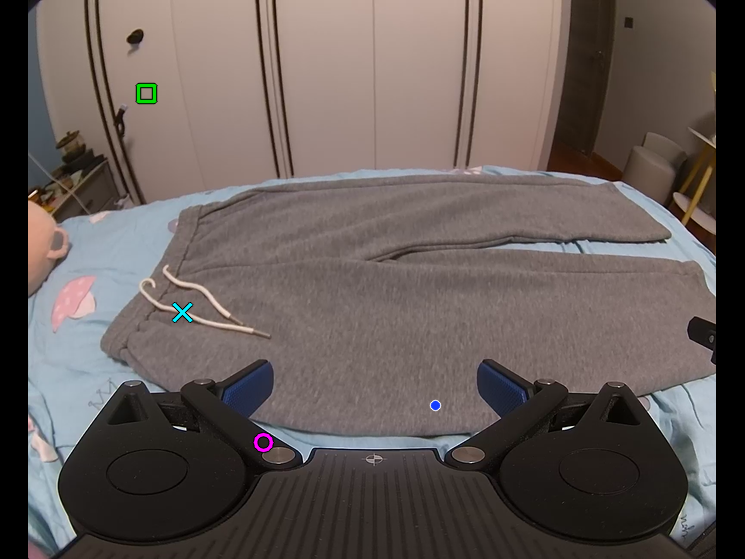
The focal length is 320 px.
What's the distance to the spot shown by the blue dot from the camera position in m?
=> approximately 0.298 m
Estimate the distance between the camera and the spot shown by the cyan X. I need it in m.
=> approximately 0.359 m
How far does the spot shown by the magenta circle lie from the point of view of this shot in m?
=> approximately 0.065 m
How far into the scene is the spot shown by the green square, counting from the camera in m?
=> approximately 1.057 m
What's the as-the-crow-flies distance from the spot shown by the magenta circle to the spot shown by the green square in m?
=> approximately 1.764 m
